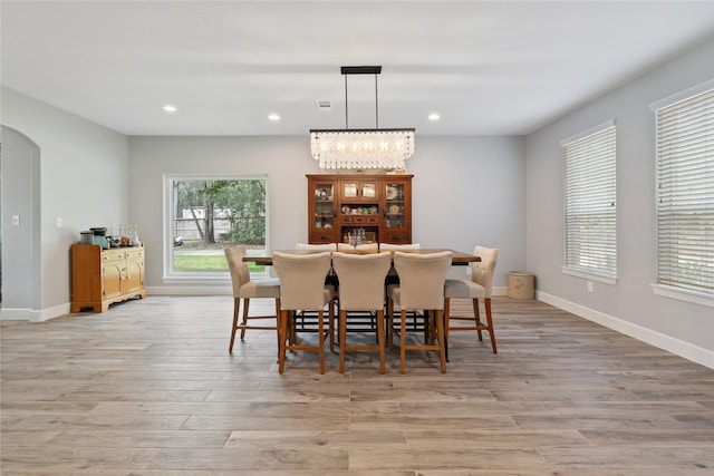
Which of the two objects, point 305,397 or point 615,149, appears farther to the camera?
point 615,149

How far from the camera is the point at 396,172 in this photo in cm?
547

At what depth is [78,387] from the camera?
98.3 inches

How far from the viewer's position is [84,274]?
15.3ft

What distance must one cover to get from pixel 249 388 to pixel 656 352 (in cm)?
329

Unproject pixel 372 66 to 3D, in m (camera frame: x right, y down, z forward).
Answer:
(0.13, -1.49, 3.23)

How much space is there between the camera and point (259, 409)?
2.19 meters

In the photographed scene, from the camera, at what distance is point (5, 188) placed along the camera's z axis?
169 inches

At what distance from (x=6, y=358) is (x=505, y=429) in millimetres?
3806

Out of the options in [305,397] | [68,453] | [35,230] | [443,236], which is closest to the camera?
[68,453]

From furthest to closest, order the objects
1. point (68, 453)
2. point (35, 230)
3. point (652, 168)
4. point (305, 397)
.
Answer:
point (35, 230) → point (652, 168) → point (305, 397) → point (68, 453)

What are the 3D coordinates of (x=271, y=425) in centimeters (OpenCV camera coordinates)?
(-46, 101, 202)

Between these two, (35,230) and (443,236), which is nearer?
(35,230)

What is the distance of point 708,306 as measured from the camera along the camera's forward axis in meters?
2.80

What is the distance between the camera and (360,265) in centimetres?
268

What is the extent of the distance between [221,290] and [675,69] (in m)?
5.96

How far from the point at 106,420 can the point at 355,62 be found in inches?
120

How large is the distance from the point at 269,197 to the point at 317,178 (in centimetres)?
95

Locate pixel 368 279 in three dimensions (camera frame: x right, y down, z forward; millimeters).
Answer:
(85, 300, 2713)

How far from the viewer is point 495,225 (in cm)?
582

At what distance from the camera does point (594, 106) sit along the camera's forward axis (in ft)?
13.7

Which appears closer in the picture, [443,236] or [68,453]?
[68,453]

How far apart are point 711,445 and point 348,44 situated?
10.6ft
